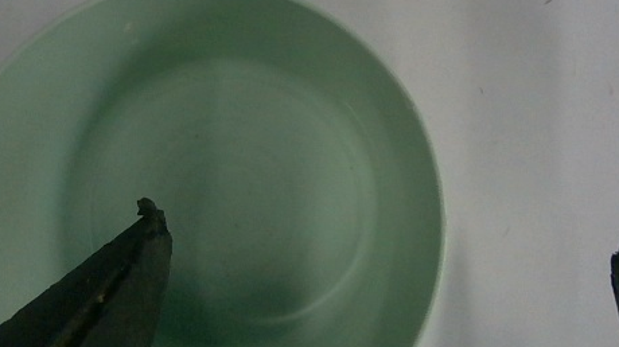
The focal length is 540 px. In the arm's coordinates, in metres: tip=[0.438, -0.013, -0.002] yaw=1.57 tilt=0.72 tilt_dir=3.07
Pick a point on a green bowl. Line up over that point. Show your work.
Green bowl: pixel (189, 206)
Spot straight below the gripper: (364, 222)
Error right in the image ≈ -0.054 m
Error up in the image ≈ 0.004 m
Image right, in the arm's axes = (cos(yaw), sin(yaw)) = (cos(1.57), sin(1.57)) = (0.001, 1.000)
Image up, in the arm's axes = (-sin(yaw), cos(yaw)) = (-1.000, 0.001)
Move = error right × image right + error up × image up = -0.054 × (0.001, 1.000) + 0.004 × (-1.000, 0.001) = (-0.004, -0.054) m
New position = tip + move = (0.438, -0.013) + (-0.004, -0.054) = (0.434, -0.067) m
Length of the move = √((-0.004)² + (-0.054)²) = 0.054 m
Lined up already (within 0.02 m)? 0.054 ≥ 0.02, so no
